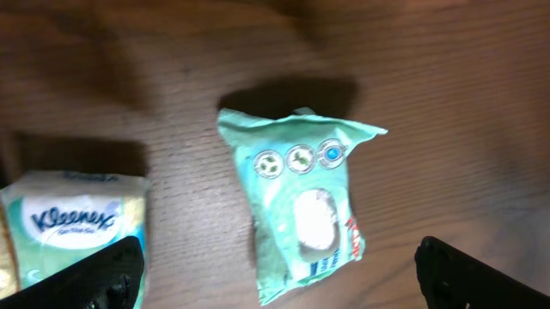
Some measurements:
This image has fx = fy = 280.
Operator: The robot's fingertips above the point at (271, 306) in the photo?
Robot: yes
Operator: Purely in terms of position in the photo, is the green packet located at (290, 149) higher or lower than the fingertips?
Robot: higher
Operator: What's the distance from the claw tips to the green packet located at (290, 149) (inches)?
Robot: about 1.8 inches
